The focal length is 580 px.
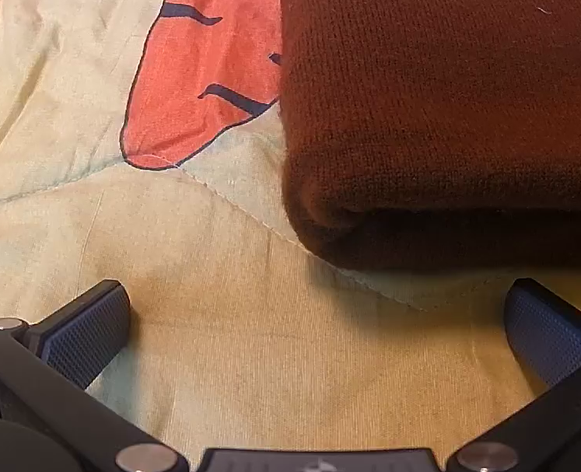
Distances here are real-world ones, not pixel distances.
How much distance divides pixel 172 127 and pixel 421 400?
126 millimetres

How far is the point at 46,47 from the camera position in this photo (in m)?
0.231

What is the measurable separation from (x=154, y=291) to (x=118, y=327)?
21 mm

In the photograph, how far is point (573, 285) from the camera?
0.510ft

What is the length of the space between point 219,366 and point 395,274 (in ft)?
0.180

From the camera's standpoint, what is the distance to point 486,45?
15.8cm

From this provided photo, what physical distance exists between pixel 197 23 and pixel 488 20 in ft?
0.424

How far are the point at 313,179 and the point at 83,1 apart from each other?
0.184 m

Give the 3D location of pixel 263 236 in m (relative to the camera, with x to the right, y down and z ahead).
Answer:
(-0.008, 0.000, 0.173)

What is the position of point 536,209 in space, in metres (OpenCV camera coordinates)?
(0.065, -0.006, 0.145)

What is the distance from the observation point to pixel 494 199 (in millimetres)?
135

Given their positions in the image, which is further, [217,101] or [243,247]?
[217,101]

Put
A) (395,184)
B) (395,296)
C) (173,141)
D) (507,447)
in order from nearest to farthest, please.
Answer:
1. (507,447)
2. (395,184)
3. (395,296)
4. (173,141)

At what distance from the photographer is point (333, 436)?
0.138m

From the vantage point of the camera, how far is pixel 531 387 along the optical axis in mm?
140

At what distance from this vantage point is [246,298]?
0.161 m

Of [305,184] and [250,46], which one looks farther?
[250,46]

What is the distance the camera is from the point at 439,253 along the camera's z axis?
0.503 feet

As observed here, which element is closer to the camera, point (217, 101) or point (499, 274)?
point (499, 274)

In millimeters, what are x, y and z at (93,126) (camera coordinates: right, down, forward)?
(-73, -39, 204)

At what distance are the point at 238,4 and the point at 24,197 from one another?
129mm

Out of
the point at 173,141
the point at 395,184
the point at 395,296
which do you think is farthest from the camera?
the point at 173,141

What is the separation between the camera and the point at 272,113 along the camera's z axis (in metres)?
0.205
